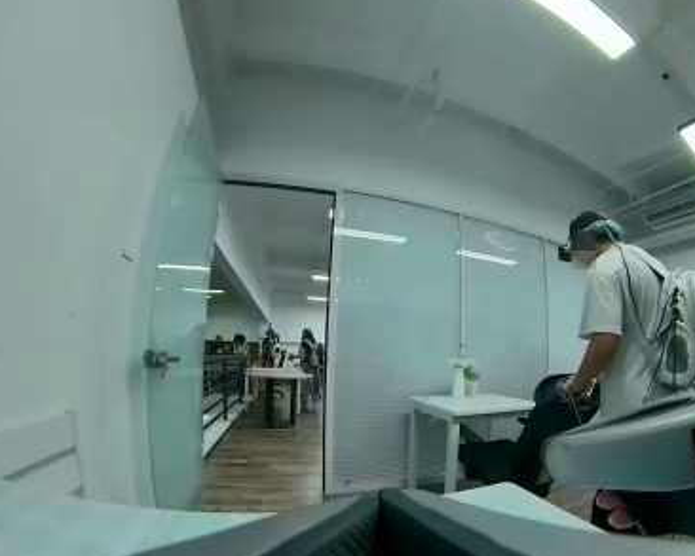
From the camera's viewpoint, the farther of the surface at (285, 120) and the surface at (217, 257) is the surface at (217, 257).
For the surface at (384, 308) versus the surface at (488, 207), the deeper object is the surface at (488, 207).
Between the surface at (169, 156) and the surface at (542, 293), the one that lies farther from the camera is the surface at (542, 293).
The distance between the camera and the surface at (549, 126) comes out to 247 cm.
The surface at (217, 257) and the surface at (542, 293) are 340 cm apart.
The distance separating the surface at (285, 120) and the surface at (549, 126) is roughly 248 cm.
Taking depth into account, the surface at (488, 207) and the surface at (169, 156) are 251 cm apart.
